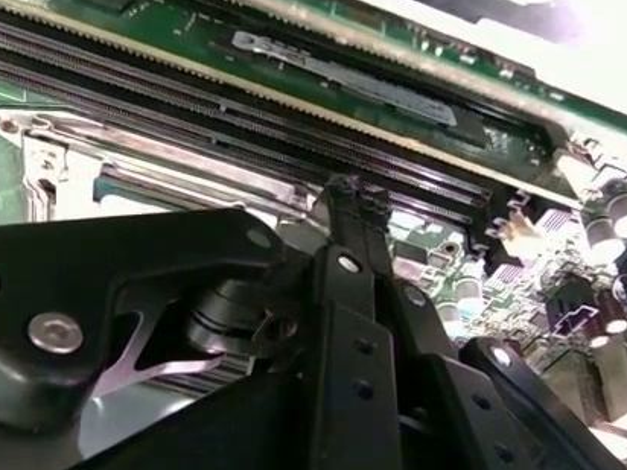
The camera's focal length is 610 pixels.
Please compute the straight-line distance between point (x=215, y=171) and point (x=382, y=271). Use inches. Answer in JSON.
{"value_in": 2.3}
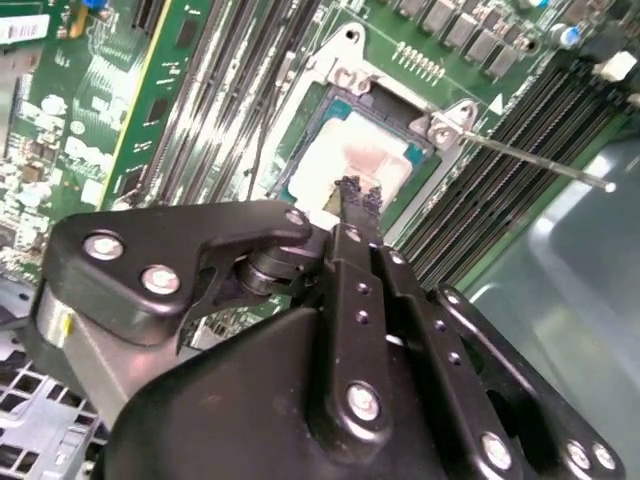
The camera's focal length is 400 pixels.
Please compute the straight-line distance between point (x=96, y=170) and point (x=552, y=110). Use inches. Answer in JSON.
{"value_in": 7.8}
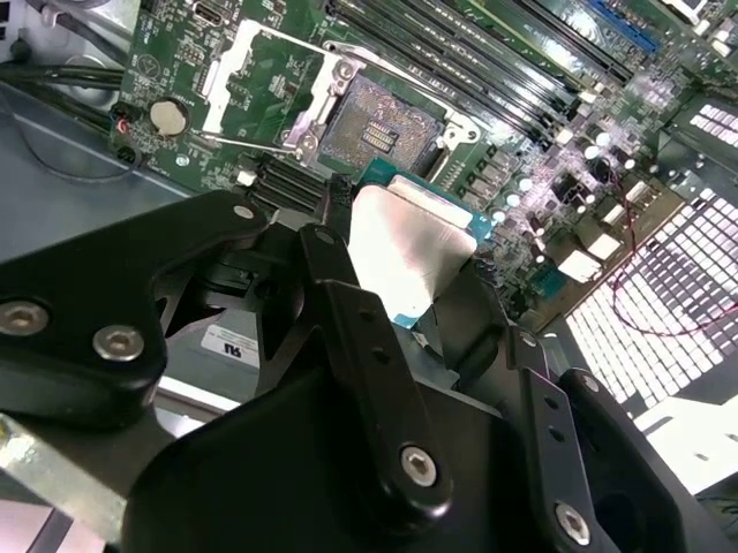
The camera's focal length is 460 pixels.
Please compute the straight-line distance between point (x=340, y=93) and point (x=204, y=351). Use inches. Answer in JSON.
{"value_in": 6.1}
